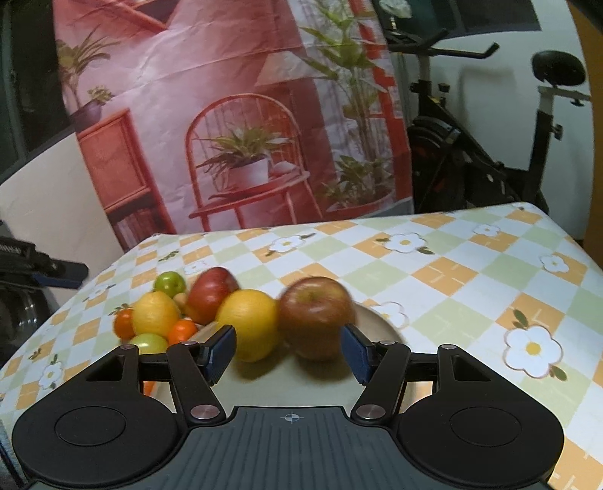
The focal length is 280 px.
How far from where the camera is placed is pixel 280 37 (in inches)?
30.02

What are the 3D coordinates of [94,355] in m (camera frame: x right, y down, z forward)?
(-0.256, 0.122, 0.295)

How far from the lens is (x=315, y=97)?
0.900m

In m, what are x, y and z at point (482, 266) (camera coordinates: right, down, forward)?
(0.212, 0.003, 0.254)

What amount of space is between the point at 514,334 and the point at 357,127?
1.026 metres

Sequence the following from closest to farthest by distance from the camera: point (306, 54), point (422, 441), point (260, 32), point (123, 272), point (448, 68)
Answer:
point (422, 441) → point (123, 272) → point (260, 32) → point (306, 54) → point (448, 68)

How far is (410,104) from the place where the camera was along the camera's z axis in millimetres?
1068

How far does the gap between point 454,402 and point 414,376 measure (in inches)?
1.17

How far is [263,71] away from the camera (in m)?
0.802

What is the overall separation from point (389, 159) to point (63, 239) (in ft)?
4.976

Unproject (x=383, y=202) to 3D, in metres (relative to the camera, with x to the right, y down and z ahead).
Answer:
(0.420, -0.268, 1.167)

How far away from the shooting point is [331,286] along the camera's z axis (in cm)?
20.2

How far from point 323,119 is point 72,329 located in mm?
1002

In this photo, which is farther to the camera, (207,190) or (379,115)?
(379,115)

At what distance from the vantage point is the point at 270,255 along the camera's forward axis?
41.4 cm

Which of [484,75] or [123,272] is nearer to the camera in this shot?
[123,272]

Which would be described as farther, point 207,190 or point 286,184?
point 286,184

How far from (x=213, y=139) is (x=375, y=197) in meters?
0.701

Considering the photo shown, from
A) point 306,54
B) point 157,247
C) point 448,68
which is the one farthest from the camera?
point 448,68

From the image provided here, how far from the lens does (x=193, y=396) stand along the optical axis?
62 mm

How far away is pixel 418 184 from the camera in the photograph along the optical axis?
1229 mm

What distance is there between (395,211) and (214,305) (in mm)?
1138

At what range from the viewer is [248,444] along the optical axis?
4.6 cm
